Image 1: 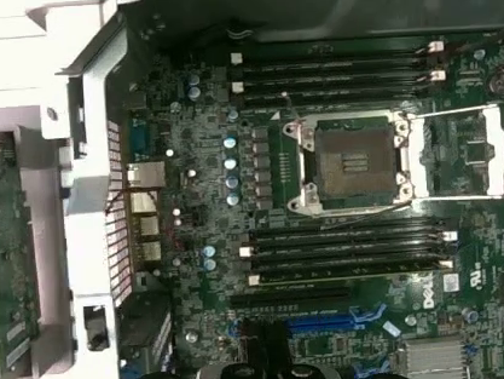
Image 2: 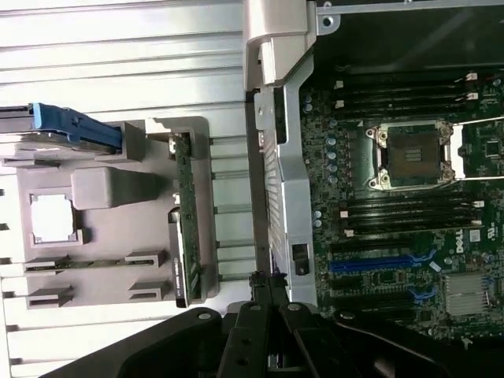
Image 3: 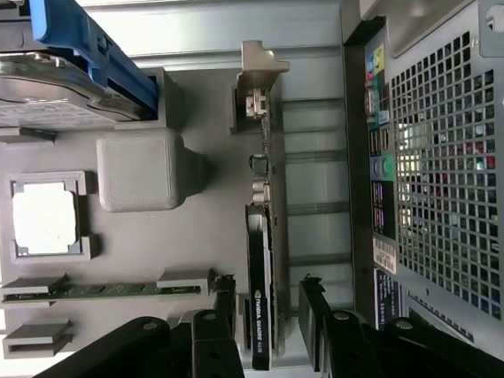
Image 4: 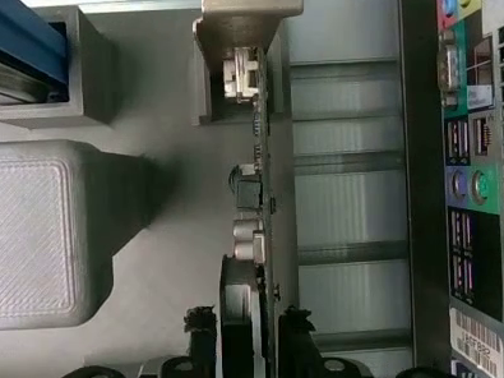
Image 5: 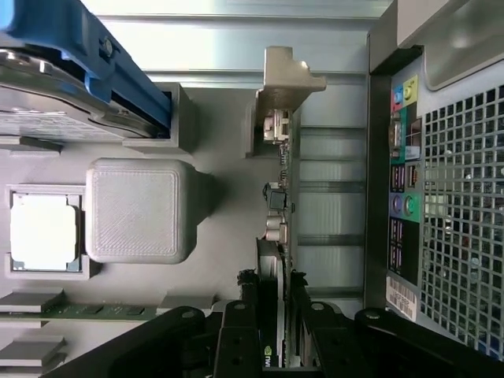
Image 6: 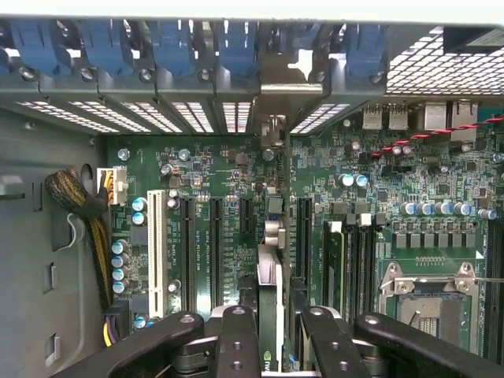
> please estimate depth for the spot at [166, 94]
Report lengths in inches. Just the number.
4.5
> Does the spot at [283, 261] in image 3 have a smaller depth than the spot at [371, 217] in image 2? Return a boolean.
True
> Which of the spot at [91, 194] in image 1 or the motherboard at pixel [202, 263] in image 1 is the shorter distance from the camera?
spot at [91, 194] in image 1
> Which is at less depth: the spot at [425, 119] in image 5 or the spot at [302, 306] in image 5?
spot at [302, 306] in image 5
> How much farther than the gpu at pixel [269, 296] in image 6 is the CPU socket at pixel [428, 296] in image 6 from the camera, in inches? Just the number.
3.7
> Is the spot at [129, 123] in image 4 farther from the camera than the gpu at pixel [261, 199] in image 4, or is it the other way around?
spot at [129, 123] in image 4
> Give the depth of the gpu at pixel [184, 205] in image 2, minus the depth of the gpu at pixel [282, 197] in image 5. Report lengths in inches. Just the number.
5.4
